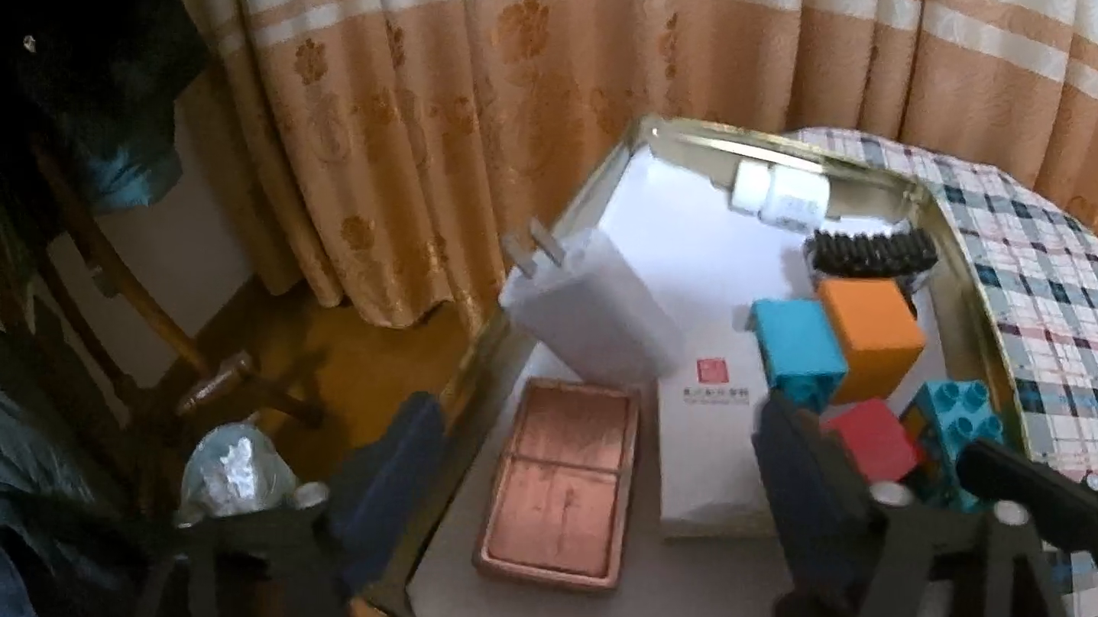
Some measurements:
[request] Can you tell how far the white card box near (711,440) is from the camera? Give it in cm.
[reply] I'd estimate 14cm.
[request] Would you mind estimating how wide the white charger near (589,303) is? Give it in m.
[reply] Just about 0.04m.
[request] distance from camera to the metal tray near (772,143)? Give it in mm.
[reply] Looks like 270mm.
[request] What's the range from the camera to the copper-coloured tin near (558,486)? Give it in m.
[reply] 0.13m, roughly.
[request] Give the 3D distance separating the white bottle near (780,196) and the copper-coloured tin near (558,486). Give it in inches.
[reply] About 8in, straight-line.
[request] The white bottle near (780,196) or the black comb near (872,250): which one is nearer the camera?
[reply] The nearer one is the black comb.
